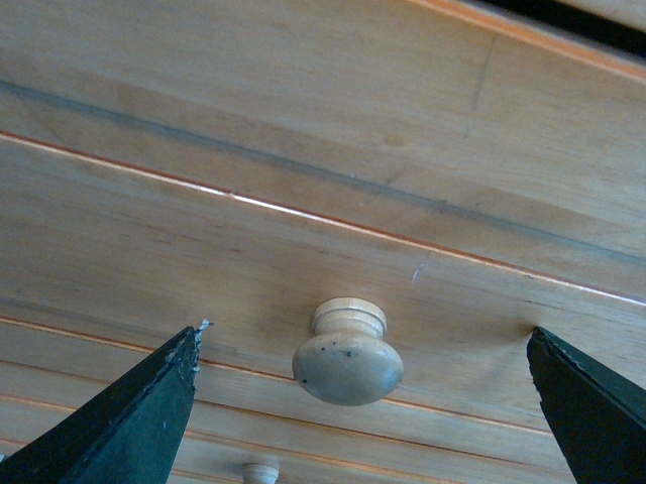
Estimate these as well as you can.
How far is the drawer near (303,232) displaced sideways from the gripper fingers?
0.012 m to the left
